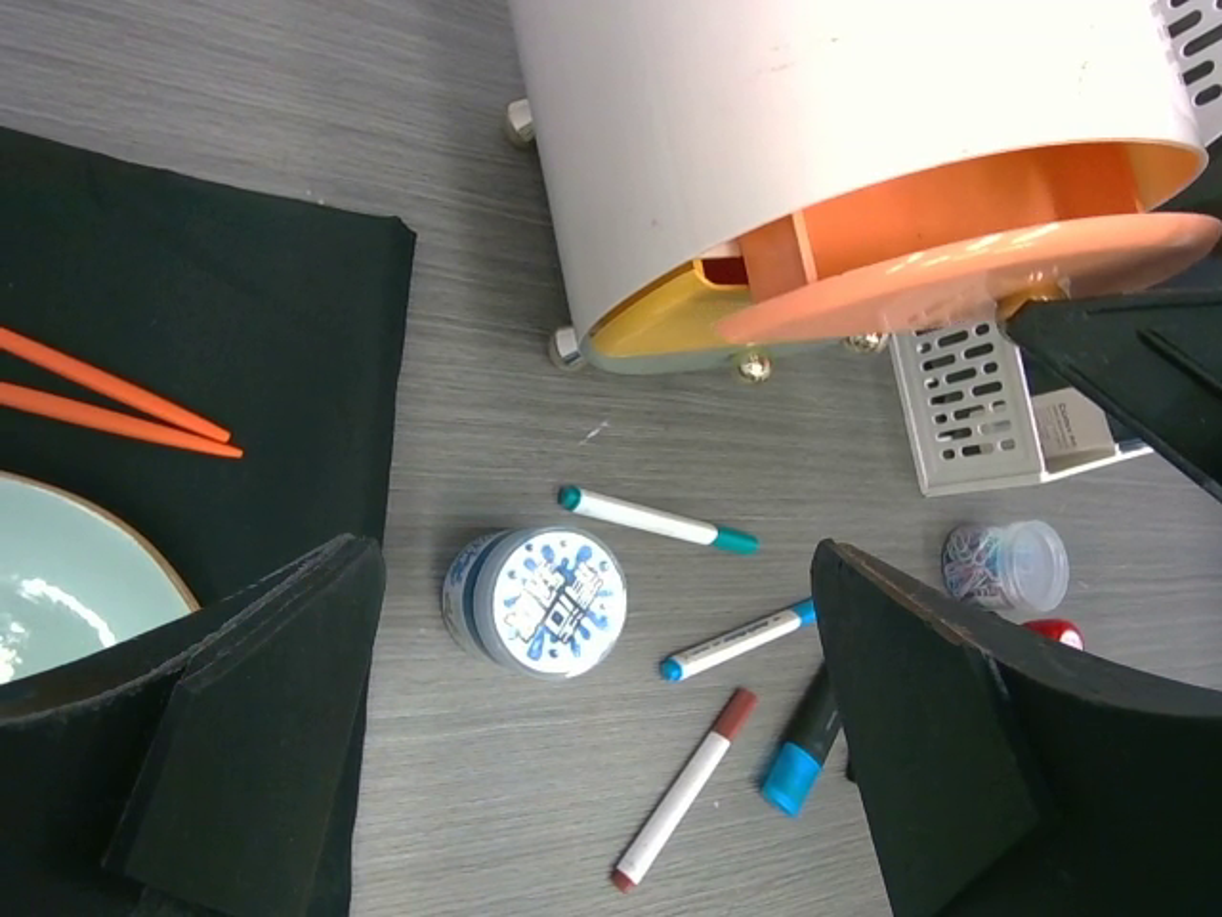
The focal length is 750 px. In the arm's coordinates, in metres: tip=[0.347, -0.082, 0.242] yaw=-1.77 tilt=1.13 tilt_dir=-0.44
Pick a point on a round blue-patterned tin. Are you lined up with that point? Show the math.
Round blue-patterned tin: at (531, 597)
Spot straight below the gripper: (383, 586)
Gap right in the image ≈ 0.047 m
Gap up in the image ≈ -0.006 m
Image right, in the arm's axes = (cos(yaw), sin(yaw)) = (cos(-1.77), sin(-1.77)) = (-0.198, -0.980)
Image up, in the arm's axes = (-sin(yaw), cos(yaw)) = (0.980, -0.198)
Move = gap right × image right + gap up × image up = 0.047 × (-0.198, -0.980) + (-0.006) × (0.980, -0.198) = (-0.015, -0.045) m
Goal = tip + move = (0.347, -0.082) + (-0.015, -0.045) = (0.332, -0.127) m
Length of the move = √((-0.015)² + (-0.045)²) = 0.047 m
Lined up (within 0.02 m)? 0.047 ≥ 0.02, so no
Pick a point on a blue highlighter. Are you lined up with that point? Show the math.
Blue highlighter: at (812, 730)
Spot straight below the gripper: (383, 586)
Gap right in the image ≈ 0.242 m
Gap up in the image ≈ -0.080 m
Image right, in the arm's axes = (cos(yaw), sin(yaw)) = (cos(-1.77), sin(-1.77)) = (-0.198, -0.980)
Image up, in the arm's axes = (-sin(yaw), cos(yaw)) = (0.980, -0.198)
Move = gap right × image right + gap up × image up = 0.242 × (-0.198, -0.980) + (-0.080) × (0.980, -0.198) = (-0.126, -0.221) m
Goal = tip + move = (0.347, -0.082) + (-0.126, -0.221) = (0.221, -0.303) m
Length of the move = √((-0.126)² + (-0.221)²) = 0.254 m
Lined up (within 0.02 m)? 0.254 ≥ 0.02, so no
